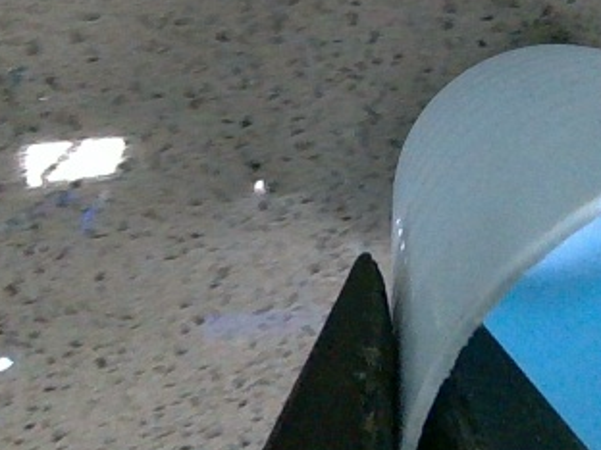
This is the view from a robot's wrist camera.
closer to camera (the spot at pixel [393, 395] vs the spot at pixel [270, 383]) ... The spot at pixel [393, 395].
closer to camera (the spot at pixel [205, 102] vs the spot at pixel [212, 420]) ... The spot at pixel [205, 102].
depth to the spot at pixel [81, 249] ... 16.0 centimeters.
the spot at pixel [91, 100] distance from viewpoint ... 14.9 centimeters.
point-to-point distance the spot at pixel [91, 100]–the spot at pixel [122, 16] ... 1.8 centimeters.
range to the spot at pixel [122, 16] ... 14.5 centimeters.
